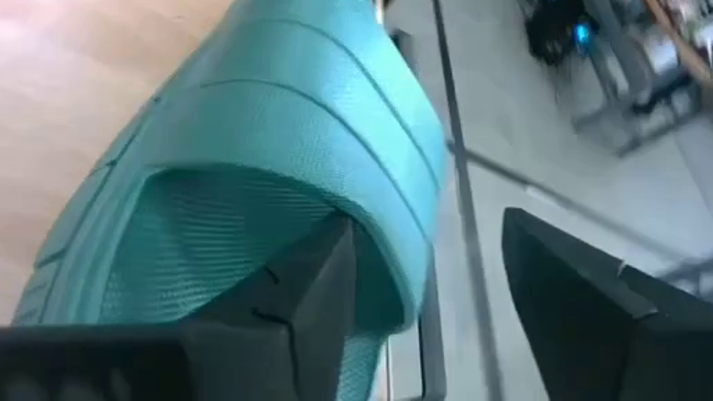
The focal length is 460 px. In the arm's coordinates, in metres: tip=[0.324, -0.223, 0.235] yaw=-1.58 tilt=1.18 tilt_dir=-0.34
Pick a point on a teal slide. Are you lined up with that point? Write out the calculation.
Teal slide: at (286, 132)
Going straight down, the gripper lands at: (407, 245)
Gap right in the picture ≈ -0.039 m
Gap up in the picture ≈ 0.015 m
Picture right, in the arm's axes = (cos(yaw), sin(yaw)) = (cos(-1.58), sin(-1.58)) = (-0.009, -1.000)
Picture up, in the arm's axes = (-sin(yaw), cos(yaw)) = (1.000, -0.009)
Move = gap right × picture right + gap up × picture up = -0.039 × (-0.009, -1.000) + 0.015 × (1.000, -0.009) = (0.015, 0.039) m
Target = tip + move = (0.324, -0.223) + (0.015, 0.039) = (0.339, -0.184) m
Length of the move = √(0.015² + 0.039²) = 0.042 m
Lined up (within 0.02 m)? 0.042 ≥ 0.02, so no
